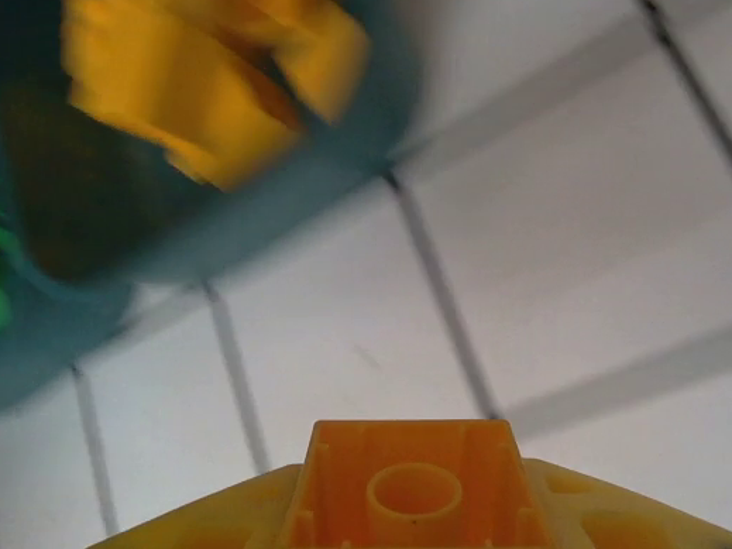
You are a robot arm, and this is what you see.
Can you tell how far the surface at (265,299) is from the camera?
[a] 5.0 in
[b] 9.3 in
b
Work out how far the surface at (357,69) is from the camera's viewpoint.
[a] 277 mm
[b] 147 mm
b
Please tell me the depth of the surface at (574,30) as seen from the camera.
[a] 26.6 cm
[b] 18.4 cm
b
